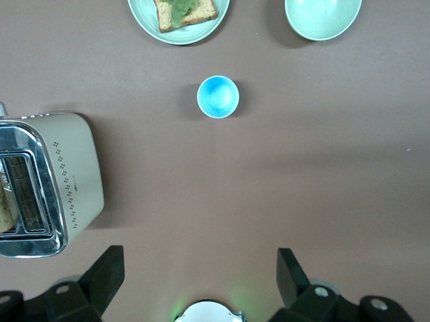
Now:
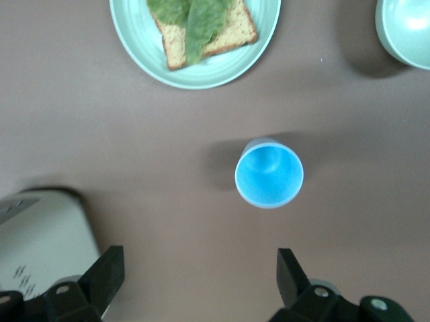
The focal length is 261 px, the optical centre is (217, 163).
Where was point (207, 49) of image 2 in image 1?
[185, 19]
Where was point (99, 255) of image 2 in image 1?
[99, 166]
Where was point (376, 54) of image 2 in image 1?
[290, 32]
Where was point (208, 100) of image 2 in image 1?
[184, 55]
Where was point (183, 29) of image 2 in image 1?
[170, 5]
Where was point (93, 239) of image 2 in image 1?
[95, 152]
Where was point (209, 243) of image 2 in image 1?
[180, 160]
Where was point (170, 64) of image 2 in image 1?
[161, 27]
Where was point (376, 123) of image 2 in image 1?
[291, 78]
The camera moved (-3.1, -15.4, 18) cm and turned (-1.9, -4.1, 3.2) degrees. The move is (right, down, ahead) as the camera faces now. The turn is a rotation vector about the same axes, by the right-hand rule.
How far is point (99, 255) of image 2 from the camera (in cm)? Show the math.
Same point in image 1: (99, 166)
Lens distortion: small
With the camera's turn undone = (99, 166) rotated by (1.9, 4.1, -3.2) degrees = (121, 163)
Parallax in y = 163 - 255 = -92 px
Pixels from centre = 163 - 163 = 0 px
Depth = (focal length · move down - pixels from centre · move ahead) / parallax = (261 · (-15.4) - 0 · 18) / (-92) = (-4019.4 - 0) / (-92) = -4019.4 / (-92) = 43.7 cm
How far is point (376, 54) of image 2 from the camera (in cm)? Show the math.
Same point in image 1: (290, 32)
Lens distortion: small
With the camera's turn undone = (290, 32) rotated by (1.9, 4.1, -3.2) degrees = (304, 13)
Parallax in x = 304 - 376 = -72 px
Pixels from centre = 304 - 217 = 87 px
Depth = (focal length · move right - pixels from centre · move ahead) / parallax = (261 · (-3.1) - 87 · 18) / (-72) = (-809.1 - 1566) / (-72) = -2375.1 / (-72) = 33.0 cm
